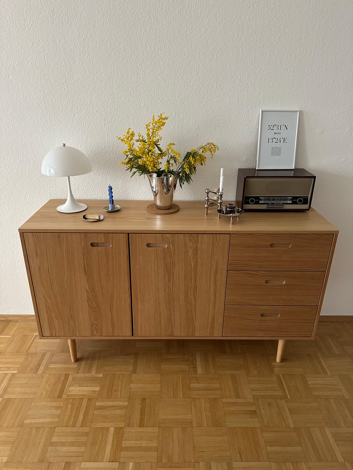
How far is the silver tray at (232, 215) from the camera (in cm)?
167.3
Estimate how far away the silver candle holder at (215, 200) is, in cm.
170.3
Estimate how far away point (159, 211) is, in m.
1.762
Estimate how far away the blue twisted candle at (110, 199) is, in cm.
175.4
